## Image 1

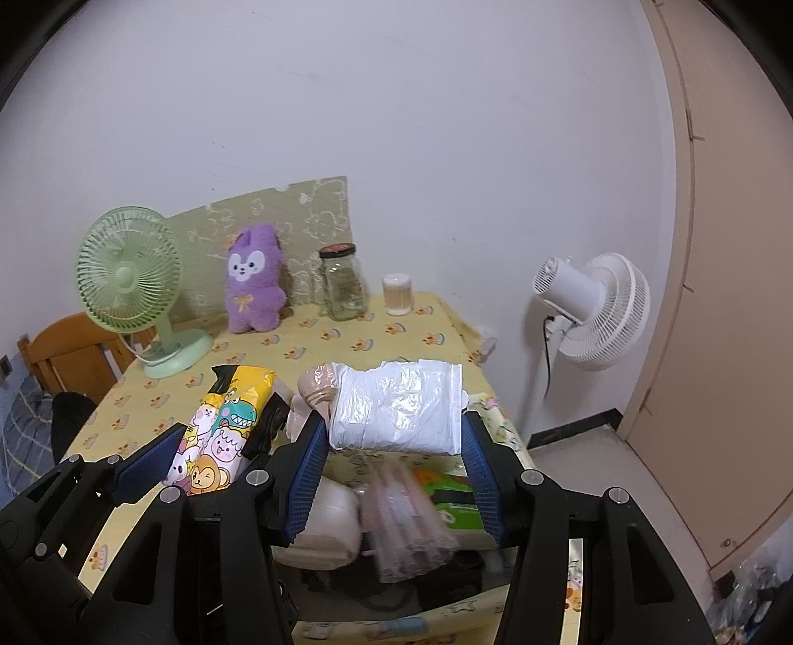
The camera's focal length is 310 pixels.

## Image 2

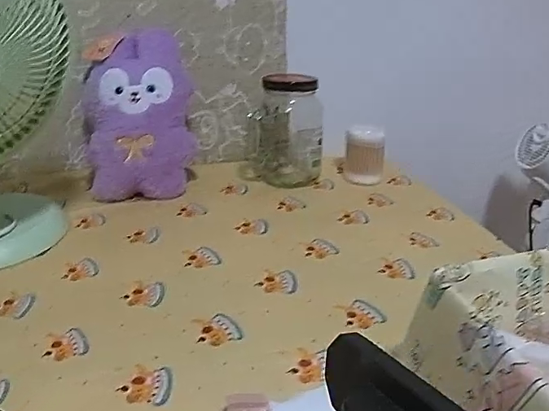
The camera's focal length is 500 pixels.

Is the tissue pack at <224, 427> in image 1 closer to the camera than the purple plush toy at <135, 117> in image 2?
Yes.
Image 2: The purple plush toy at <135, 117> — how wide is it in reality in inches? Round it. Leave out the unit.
5
